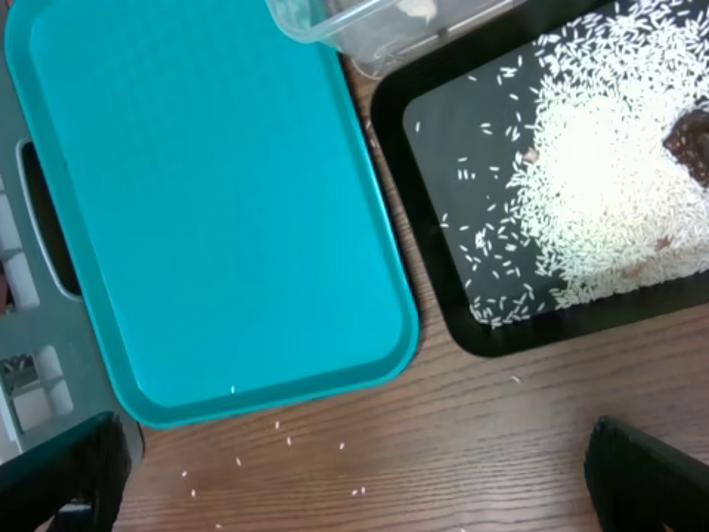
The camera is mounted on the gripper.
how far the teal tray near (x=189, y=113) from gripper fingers 36.4 centimeters
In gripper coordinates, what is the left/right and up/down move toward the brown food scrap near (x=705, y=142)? right 18.4 centimeters and up 2.5 centimeters
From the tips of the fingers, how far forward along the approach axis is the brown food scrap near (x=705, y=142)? 18.5 centimeters
